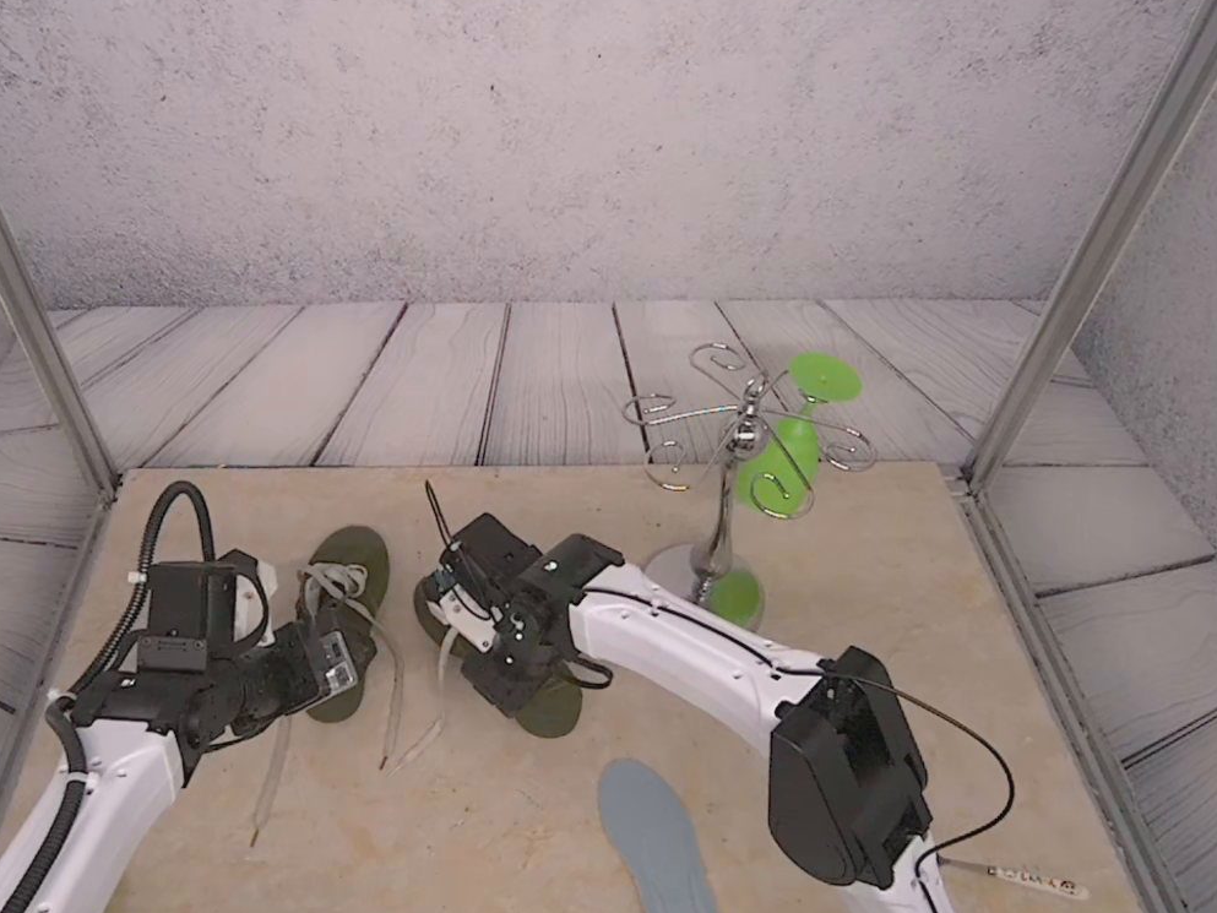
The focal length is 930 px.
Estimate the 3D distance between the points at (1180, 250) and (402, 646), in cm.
89.4
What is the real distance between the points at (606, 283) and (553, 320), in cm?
7.7
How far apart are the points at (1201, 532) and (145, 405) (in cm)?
117.9
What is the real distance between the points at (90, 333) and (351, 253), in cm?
33.9
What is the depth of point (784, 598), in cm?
110.9
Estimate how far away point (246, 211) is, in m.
0.992
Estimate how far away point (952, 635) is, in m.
1.074
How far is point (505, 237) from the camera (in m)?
1.022
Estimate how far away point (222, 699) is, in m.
0.637
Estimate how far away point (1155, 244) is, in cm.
94.7
